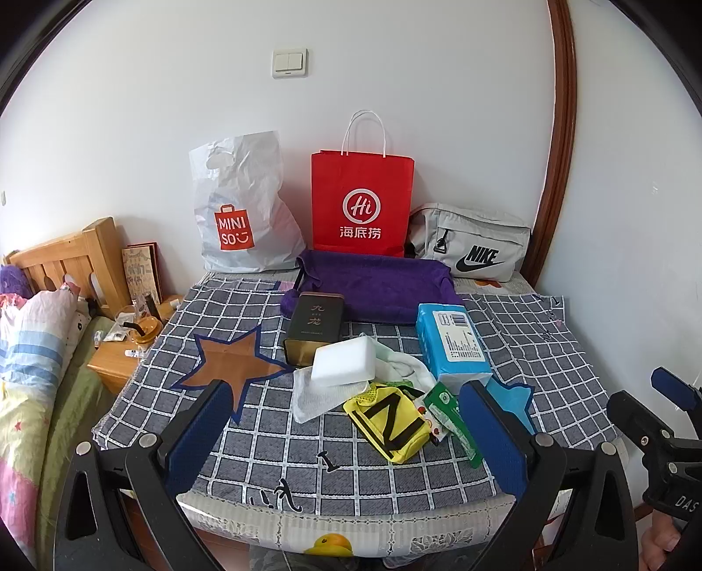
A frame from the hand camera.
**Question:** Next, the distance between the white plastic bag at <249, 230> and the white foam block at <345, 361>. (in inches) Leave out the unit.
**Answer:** 14.3

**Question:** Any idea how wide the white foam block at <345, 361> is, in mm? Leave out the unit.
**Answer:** 54

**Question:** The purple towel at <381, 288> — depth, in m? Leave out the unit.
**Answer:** 0.594

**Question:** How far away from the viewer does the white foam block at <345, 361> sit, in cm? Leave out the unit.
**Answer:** 32.9

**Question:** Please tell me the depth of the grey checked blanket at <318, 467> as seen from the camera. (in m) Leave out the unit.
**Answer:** 0.282

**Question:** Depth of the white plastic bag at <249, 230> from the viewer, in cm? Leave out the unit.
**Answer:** 52.9

